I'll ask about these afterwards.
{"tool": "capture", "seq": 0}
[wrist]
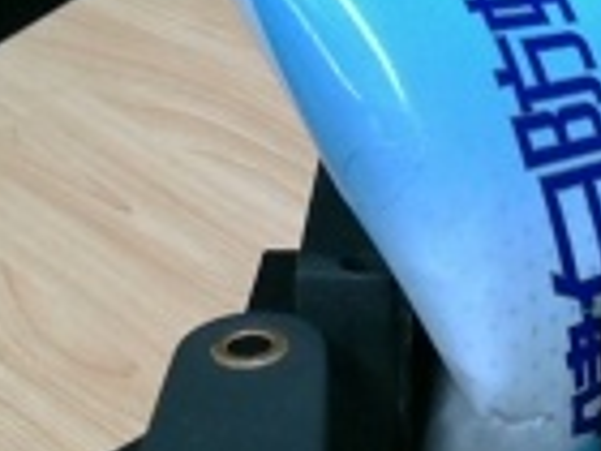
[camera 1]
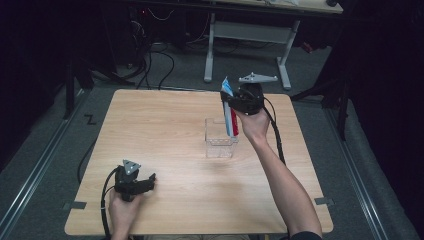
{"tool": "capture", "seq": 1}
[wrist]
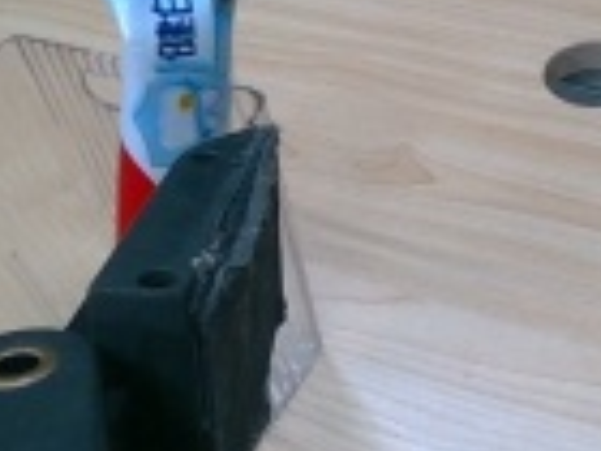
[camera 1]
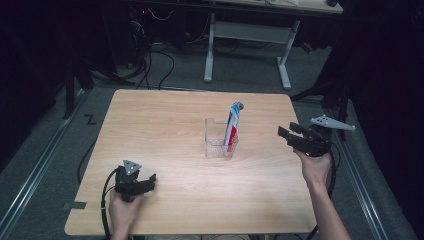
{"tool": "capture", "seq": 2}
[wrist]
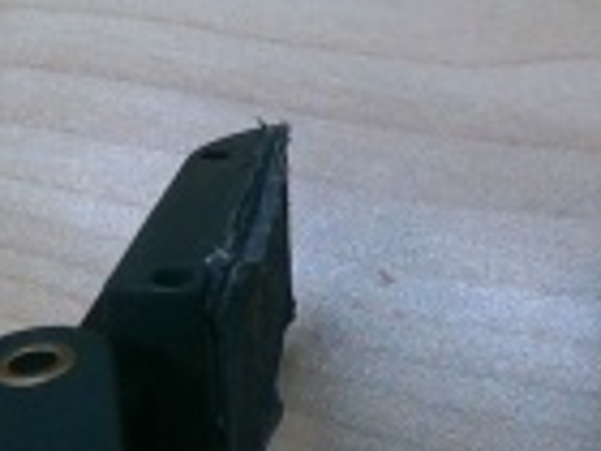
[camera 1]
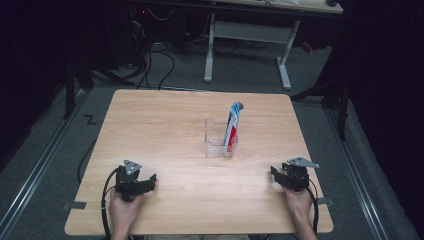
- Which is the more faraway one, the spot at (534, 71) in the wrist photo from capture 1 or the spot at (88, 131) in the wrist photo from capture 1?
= spot at (534, 71) in the wrist photo from capture 1
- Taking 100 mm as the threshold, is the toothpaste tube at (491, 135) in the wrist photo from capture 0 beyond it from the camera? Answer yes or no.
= no
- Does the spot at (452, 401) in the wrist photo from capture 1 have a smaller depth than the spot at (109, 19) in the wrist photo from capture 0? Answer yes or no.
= yes
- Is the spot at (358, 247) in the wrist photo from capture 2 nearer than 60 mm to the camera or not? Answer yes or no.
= no
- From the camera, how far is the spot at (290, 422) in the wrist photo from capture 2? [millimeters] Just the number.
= 109
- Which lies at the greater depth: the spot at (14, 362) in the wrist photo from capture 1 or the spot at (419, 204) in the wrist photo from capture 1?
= spot at (419, 204) in the wrist photo from capture 1
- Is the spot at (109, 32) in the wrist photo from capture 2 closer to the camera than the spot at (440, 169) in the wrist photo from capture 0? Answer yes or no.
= no
